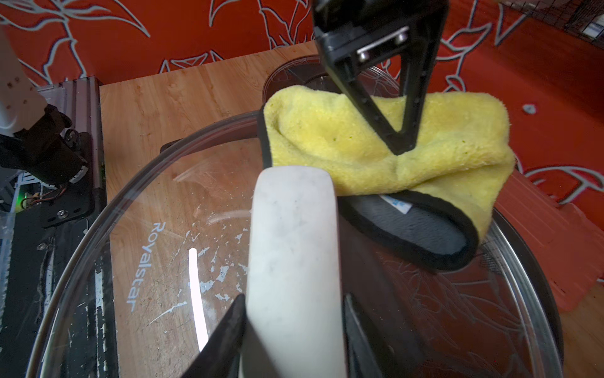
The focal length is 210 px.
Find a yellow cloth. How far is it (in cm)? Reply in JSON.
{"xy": [458, 167], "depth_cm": 14.5}
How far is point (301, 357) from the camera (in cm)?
7.2
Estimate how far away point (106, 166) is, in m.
0.42
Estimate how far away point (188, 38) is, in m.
0.61
